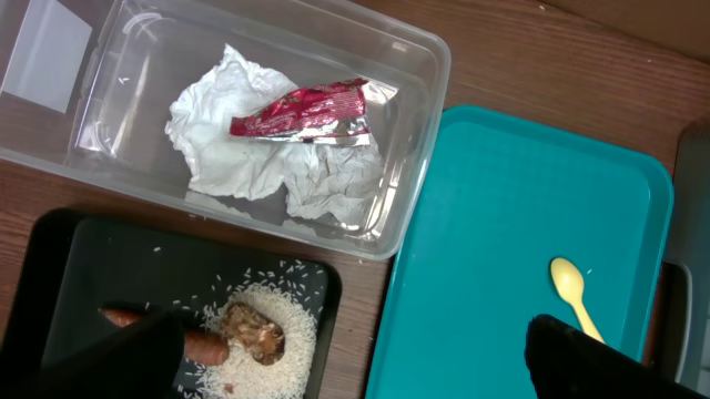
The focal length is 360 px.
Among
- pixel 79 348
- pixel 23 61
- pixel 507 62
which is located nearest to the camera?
pixel 23 61

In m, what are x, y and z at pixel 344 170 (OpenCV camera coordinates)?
(-0.012, -0.031, 0.357)

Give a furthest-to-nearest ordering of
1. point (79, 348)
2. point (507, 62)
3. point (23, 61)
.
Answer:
point (507, 62), point (79, 348), point (23, 61)

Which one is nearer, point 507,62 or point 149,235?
point 149,235

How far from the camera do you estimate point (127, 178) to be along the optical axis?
0.341m

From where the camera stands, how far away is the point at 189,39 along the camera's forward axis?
13.99 inches

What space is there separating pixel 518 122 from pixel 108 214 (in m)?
0.434

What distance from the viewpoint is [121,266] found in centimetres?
34.6

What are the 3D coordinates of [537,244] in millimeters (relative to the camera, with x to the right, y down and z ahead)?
(205, 49, 405)

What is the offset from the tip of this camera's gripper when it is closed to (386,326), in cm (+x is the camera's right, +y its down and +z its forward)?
(3.3, 9.8, 28.2)

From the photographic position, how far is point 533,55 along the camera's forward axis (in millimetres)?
411

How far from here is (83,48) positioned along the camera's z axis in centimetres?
31.7

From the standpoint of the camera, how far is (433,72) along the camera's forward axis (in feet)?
0.967

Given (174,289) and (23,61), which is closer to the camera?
(23,61)

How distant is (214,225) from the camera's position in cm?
36.1

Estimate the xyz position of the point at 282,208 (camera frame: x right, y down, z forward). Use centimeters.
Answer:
(-7.3, 0.8, 35.7)

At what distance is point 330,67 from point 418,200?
0.168 meters

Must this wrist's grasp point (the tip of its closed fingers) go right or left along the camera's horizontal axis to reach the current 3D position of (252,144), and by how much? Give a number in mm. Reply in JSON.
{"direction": "left", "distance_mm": 96}

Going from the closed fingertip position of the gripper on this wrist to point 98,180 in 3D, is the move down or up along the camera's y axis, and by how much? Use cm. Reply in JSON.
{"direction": "up", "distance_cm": 5.0}

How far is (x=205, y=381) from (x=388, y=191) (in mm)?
266

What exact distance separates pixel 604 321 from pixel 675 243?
126 mm

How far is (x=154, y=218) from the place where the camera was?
35.3cm

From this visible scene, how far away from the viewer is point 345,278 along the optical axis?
1.240 feet

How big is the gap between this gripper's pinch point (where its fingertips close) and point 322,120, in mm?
257

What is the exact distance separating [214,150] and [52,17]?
0.495 feet

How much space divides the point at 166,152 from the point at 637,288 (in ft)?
1.777

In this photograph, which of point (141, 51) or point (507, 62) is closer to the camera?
point (141, 51)
